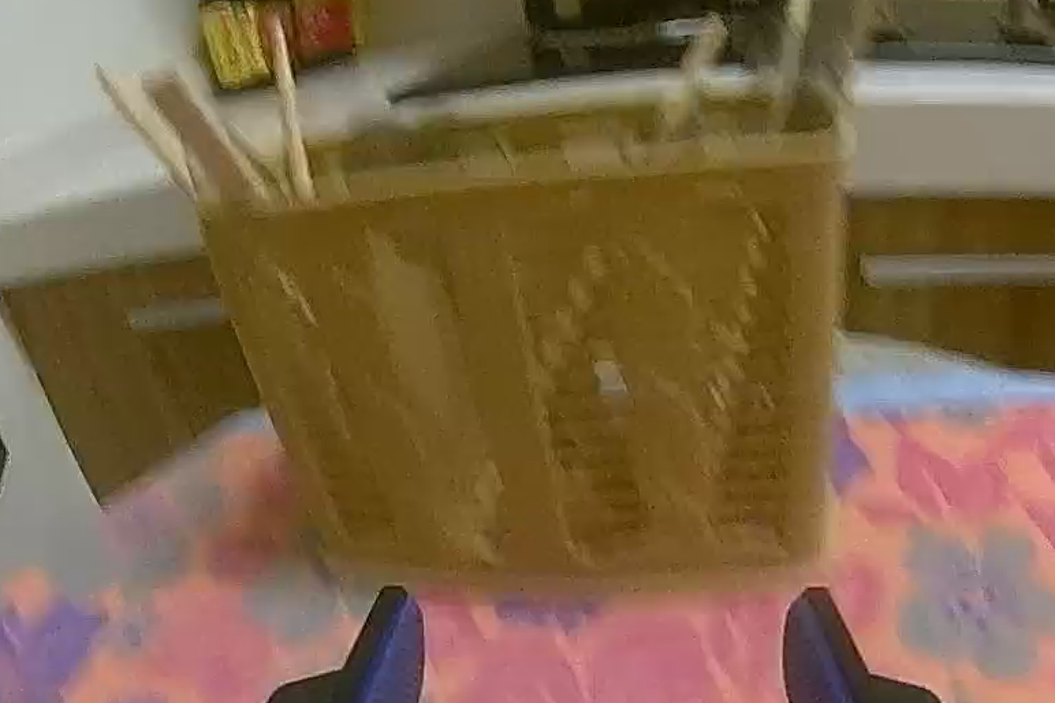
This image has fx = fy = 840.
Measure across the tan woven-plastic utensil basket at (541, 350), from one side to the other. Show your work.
Physical size ≈ 15.6 cm
Edge pixels: (519, 111), (551, 586)
Size in pixels = √((551 - 519)² + (586 - 111)²) = 476 px
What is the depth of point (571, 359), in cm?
22.6
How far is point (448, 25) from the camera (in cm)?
94.0
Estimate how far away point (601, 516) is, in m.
0.257
